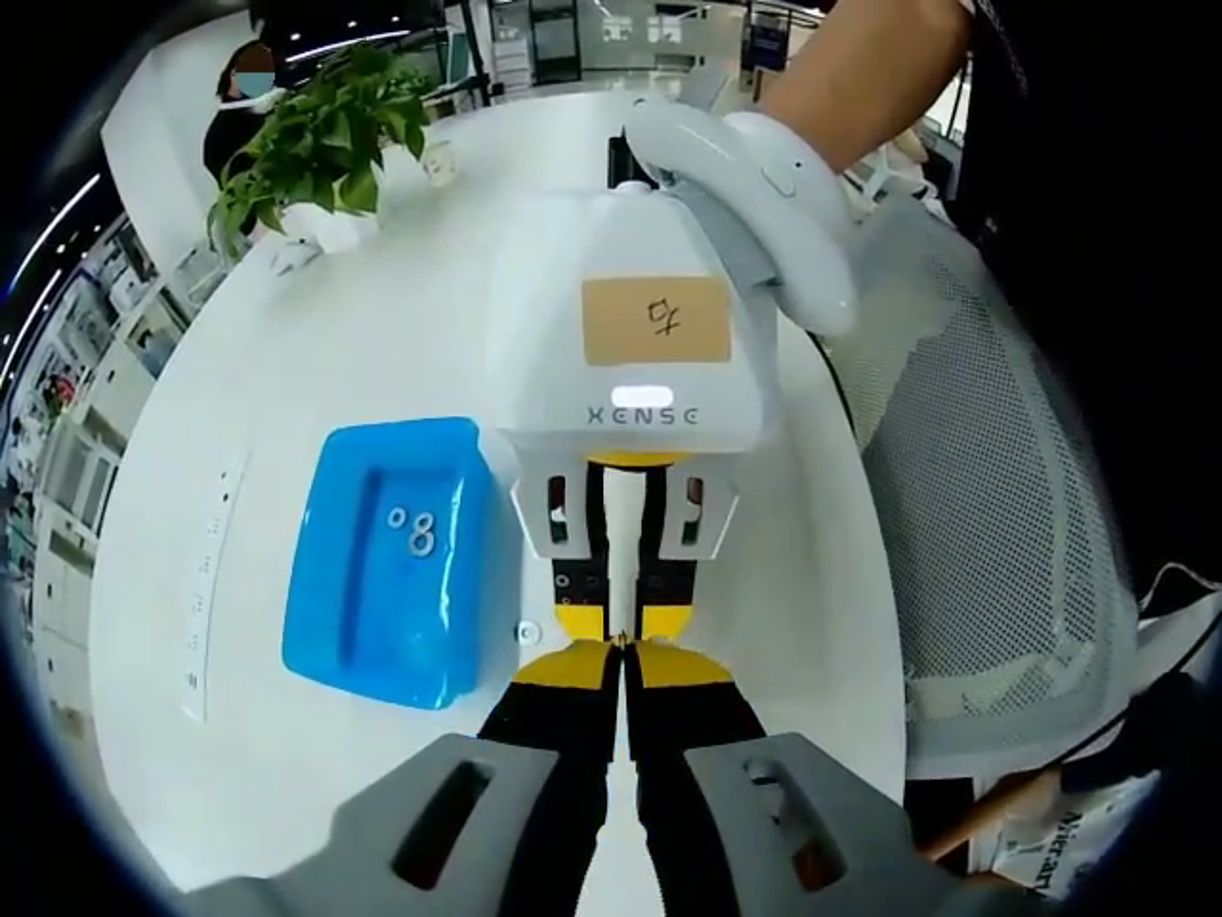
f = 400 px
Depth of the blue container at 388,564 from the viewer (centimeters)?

23.6 cm

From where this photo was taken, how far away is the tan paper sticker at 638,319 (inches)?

2.6 in

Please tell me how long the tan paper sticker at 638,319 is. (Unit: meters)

0.026 m

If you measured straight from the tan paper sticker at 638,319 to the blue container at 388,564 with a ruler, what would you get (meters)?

0.252 m

